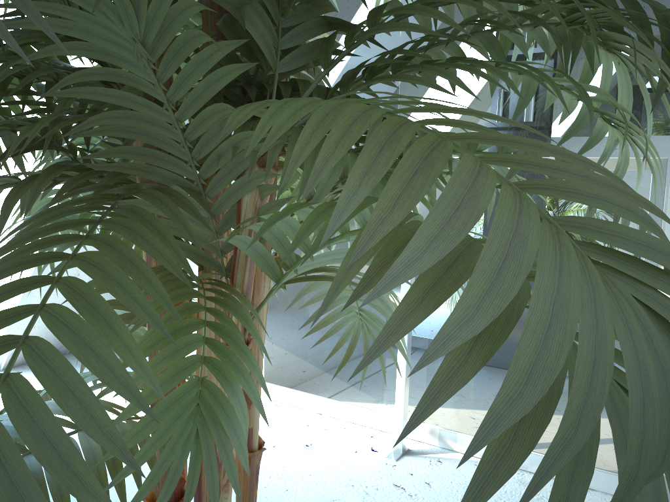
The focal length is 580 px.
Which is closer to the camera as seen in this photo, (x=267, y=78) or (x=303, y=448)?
(x=267, y=78)

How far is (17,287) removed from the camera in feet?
1.20

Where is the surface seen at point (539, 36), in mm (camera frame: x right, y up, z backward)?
(202, 213, -574)

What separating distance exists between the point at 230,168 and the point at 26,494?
0.93 ft

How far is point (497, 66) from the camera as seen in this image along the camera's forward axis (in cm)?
53

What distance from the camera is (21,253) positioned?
1.30ft

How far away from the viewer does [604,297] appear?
0.18m

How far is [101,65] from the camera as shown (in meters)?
0.54

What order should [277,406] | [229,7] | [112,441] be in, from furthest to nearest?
[277,406]
[229,7]
[112,441]

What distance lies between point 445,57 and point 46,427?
470 mm

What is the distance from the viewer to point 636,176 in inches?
56.4

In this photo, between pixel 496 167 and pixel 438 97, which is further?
pixel 438 97

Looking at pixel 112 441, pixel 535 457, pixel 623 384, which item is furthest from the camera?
pixel 535 457

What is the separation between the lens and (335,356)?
193 cm

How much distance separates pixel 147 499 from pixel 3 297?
0.32m

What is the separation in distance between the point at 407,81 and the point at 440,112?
19cm

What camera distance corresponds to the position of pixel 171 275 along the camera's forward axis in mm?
488

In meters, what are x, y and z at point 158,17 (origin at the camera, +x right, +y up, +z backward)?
(-0.11, 0.15, -0.37)

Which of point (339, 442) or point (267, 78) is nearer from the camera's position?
point (267, 78)

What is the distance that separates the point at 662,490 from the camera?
0.64 feet

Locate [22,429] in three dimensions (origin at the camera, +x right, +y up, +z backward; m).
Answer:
(-0.16, -0.09, -0.29)

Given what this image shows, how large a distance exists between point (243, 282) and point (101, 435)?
237 mm

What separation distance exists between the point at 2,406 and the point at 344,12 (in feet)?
5.62
